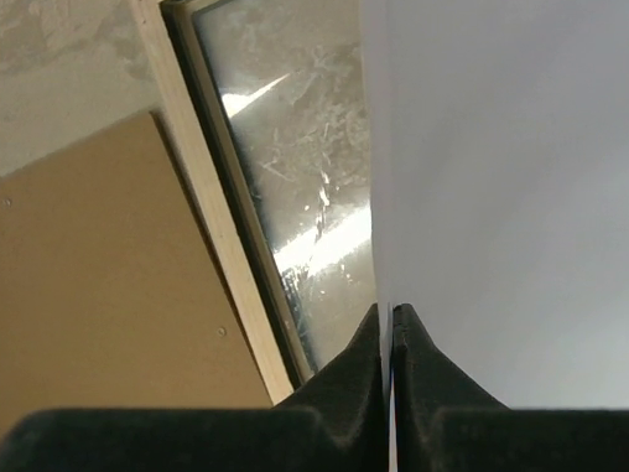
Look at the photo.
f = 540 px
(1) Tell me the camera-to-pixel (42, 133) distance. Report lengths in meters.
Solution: 0.320 m.
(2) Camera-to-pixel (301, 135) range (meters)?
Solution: 0.257 m.
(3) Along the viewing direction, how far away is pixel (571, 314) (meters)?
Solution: 0.223 m.
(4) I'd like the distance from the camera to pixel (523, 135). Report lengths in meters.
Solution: 0.212 m.
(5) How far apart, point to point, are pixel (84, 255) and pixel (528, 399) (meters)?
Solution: 0.255 m.
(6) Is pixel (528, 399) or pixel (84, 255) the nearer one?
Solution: Pixel (528, 399).
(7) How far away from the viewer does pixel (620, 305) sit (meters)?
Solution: 0.214 m.
